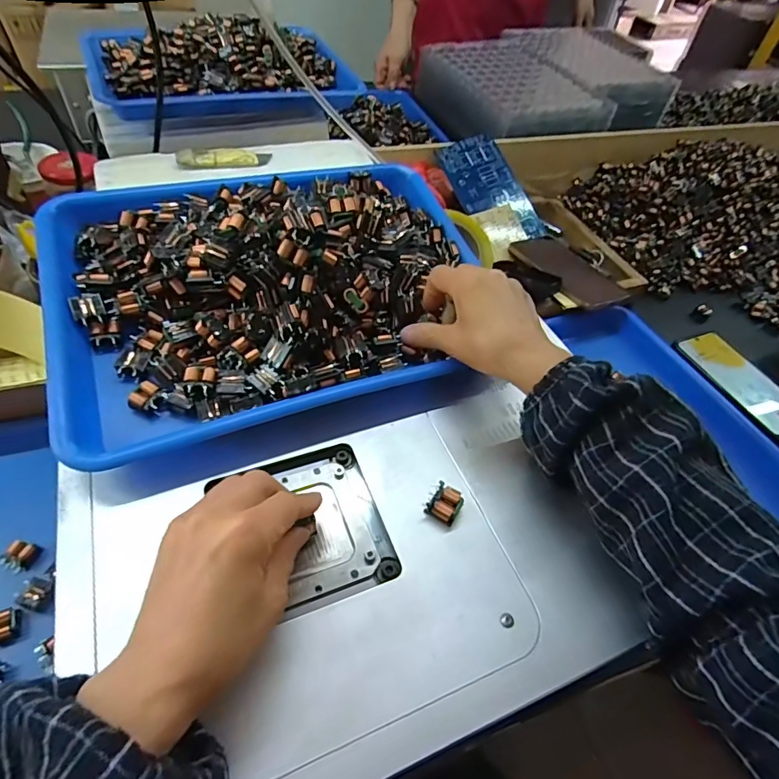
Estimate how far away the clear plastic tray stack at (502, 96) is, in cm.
96.5
